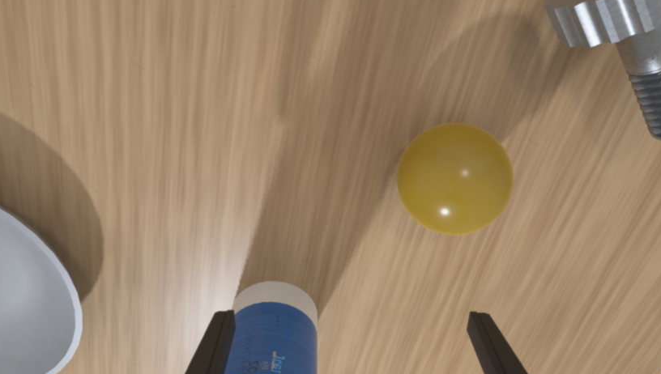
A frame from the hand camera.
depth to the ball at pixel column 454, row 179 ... 0.148 m.
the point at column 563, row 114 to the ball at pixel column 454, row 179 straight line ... 0.069 m.
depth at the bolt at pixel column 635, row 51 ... 0.142 m.
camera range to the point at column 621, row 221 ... 0.204 m.
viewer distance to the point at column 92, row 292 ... 0.215 m.
